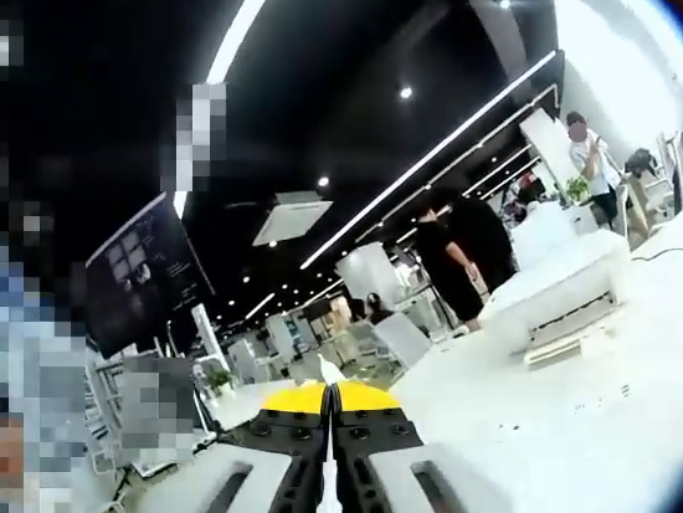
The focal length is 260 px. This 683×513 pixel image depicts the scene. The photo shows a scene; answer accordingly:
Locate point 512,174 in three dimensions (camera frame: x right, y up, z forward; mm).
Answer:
(3664, 1770, 4540)

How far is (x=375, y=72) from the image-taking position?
6.955 ft

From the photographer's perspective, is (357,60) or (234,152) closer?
(357,60)

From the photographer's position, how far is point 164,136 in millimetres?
1599

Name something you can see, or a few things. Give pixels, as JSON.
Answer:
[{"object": "printer", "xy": [559, 304]}]

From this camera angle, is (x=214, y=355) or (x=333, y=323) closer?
(x=214, y=355)

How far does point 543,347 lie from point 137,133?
2.553 metres

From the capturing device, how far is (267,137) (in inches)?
92.10

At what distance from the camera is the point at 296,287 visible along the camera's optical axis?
196.67 inches

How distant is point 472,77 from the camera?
2506mm

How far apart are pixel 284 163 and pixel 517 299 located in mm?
2782

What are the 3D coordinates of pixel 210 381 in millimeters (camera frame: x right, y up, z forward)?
(-1576, -1517, 2618)

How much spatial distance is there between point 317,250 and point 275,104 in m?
3.344

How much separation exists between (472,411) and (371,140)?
3.246 metres

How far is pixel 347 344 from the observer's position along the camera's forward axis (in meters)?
4.827

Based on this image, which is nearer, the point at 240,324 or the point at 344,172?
the point at 344,172

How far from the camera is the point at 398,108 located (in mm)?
2711

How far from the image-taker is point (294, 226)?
3.654 metres
